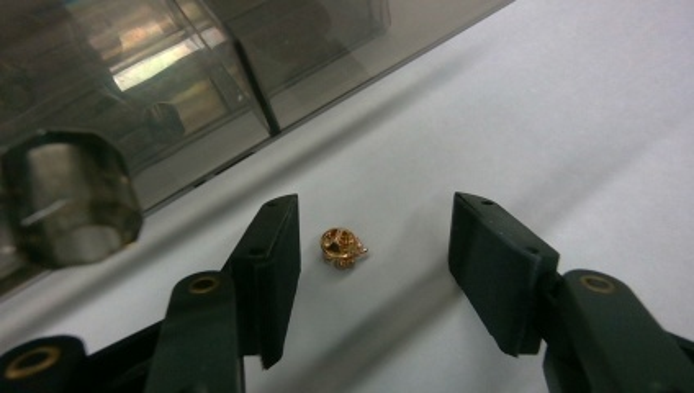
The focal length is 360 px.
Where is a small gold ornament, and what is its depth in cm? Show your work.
Location: (342, 246)
Endpoints: (325, 233), (354, 262)
Apparent size = √((354 - 325)² + (262 - 233)²) = 41 px
True size ≈ 1.3 cm
Depth = focal length × true size / apparent size = 360 × 1.3 / 41 = 11.4 cm
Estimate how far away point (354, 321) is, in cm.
10.4
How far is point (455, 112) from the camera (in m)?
0.139
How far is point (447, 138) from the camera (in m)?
0.133
